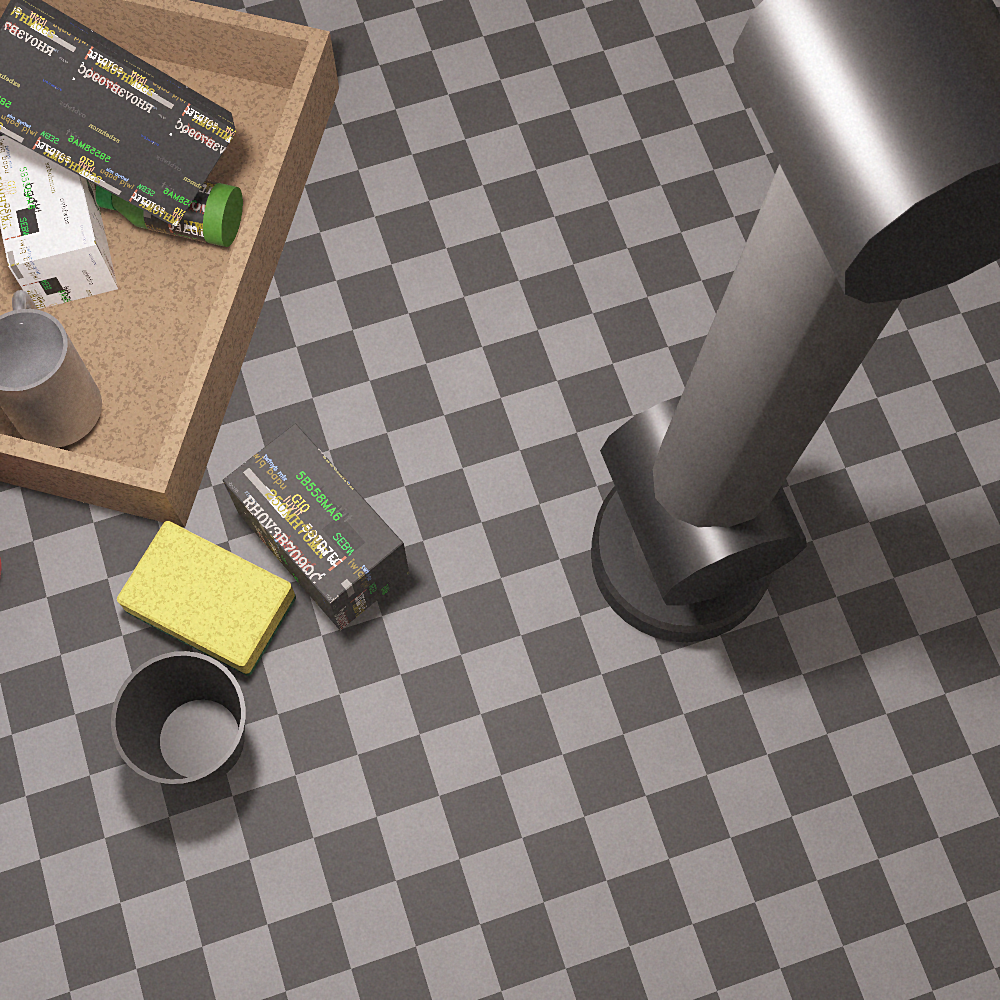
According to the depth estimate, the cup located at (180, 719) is 1073 mm from the camera.
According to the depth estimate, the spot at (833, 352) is 717 mm from the camera.
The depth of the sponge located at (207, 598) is 1074 mm.
